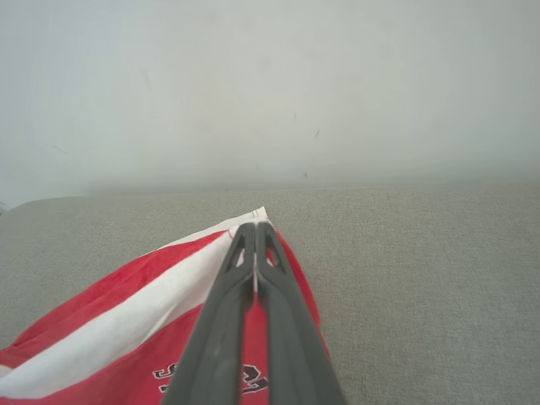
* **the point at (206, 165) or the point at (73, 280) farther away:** point at (206, 165)
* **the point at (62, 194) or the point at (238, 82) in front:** point at (238, 82)
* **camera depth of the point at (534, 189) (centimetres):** 31
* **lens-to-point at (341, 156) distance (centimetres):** 47
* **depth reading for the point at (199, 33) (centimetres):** 36
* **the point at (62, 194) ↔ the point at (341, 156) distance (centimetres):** 72
